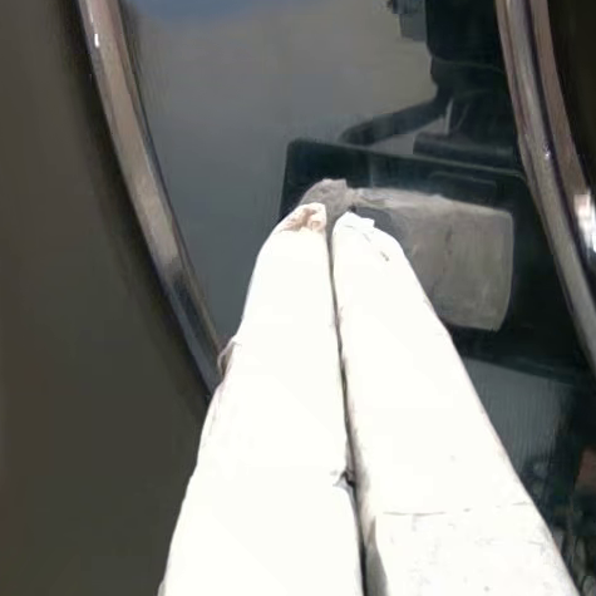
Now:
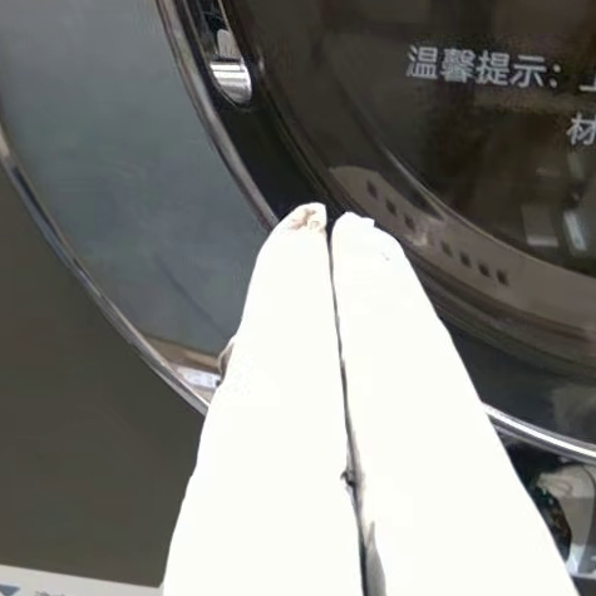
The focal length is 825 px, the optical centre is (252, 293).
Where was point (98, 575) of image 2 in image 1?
out of view
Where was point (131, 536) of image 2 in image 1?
out of view
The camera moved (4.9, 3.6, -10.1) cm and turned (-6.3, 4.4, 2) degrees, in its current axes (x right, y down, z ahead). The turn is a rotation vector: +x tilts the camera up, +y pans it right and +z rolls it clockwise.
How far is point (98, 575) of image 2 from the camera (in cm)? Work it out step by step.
In image 1: out of view, so can't triangulate
Depth ≈ 35.5 cm
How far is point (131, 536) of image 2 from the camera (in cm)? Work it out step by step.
In image 1: out of view, so can't triangulate
Depth ≈ 34.7 cm
